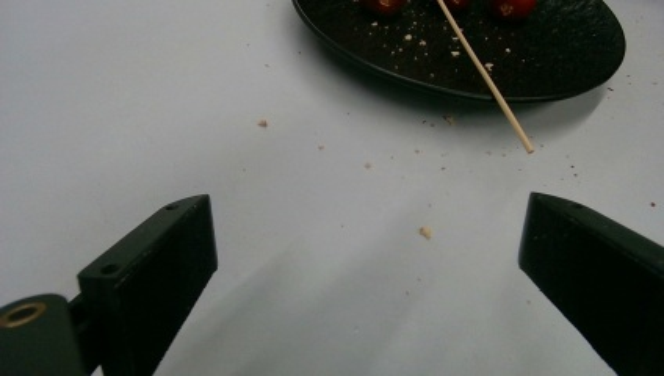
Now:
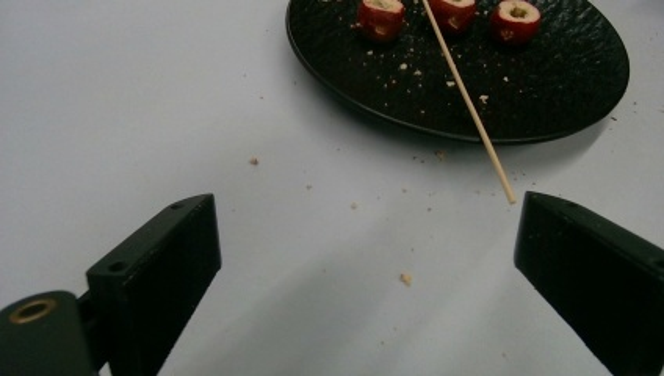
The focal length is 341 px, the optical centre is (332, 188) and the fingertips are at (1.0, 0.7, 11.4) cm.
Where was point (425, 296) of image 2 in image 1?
[445, 249]
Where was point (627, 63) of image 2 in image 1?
[622, 34]
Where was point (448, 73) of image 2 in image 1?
[452, 44]
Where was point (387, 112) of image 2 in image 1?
[399, 72]
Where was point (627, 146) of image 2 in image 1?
[625, 113]
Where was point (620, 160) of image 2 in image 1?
[621, 125]
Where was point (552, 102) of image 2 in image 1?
[554, 69]
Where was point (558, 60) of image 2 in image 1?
[556, 34]
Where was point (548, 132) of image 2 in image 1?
[556, 92]
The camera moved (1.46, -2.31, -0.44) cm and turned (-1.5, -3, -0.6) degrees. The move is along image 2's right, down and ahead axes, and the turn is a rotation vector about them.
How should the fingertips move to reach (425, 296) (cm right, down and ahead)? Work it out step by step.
Match in image 1: (445, 249)
Lens distortion: small
With the camera's turn undone = (445, 249) rotated by (1.5, 3, 0.6) degrees = (464, 242)
Disparity in y = 242 - 296 = -54 px
Pixels from centre = 242 - 188 = 54 px
Depth = (focal length * move down - pixels from centre * move ahead) / disparity = (341 * (-2.31) - 54 * (-0.44)) / (-54) = (-787.71 - (-23.76)) / (-54) = -763.95 / (-54) = 14.1 cm
Right of the camera = (x - centre x) * depth / focal length = (425 - 332) * 14.1 / 341 = 3.8 cm
Down from the camera = (y - centre y) * depth / focal length = (296 - 188) * 14.1 / 341 = 4.5 cm
From the fingertips = (right, down, depth) - fingertips = (3.8, 4.5, 14.1) - (1.0, 0.7, 11.4) = (2.8, 3.8, 2.7) cm
Between the fingers? no
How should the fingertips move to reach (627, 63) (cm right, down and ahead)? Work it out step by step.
Match in image 1: (622, 34)
Lens distortion: small
With the camera's turn undone = (622, 34) rotated by (1.5, 3, 0.6) degrees = (660, 19)
Disparity in y = 19 - 63 = -44 px
Pixels from centre = 19 - 188 = -169 px
Depth = (focal length * move down - pixels from centre * move ahead) / disparity = (341 * (-2.31) - (-169) * (-0.44)) / (-44) = (-787.71 - 74.36) / (-44) = -862.07 / (-44) = 19.6 cm
Right of the camera ≈ 17.1 cm
Down from the camera ≈ -7.3 cm
From the fingertips = (right, down, depth) - fingertips = (17.1, -7.3, 19.6) - (1.0, 0.7, 11.4) = (16.1, -8.0, 8.2) cm
Between the fingers? no
